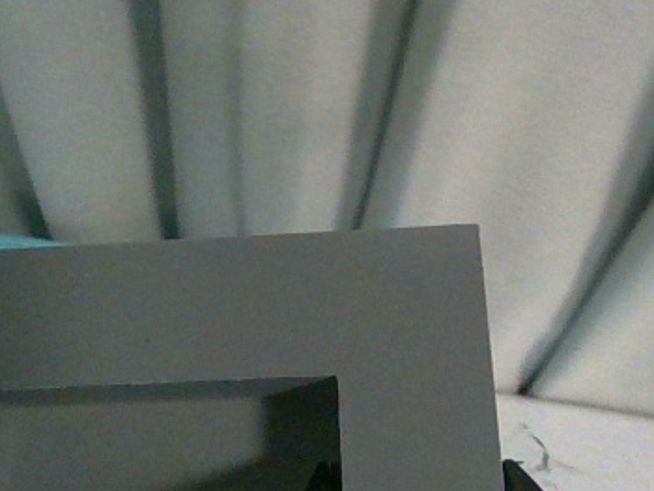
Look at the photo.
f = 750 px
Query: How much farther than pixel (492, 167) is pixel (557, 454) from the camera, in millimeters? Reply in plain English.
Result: Looks like 103 millimeters.
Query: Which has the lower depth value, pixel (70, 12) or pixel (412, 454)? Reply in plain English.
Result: Pixel (412, 454) is in front.
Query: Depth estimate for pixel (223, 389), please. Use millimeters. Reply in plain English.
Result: Maybe 101 millimeters.
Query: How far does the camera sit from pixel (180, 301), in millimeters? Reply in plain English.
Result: Approximately 99 millimeters.
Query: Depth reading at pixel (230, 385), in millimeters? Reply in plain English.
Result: Its depth is about 98 millimeters.
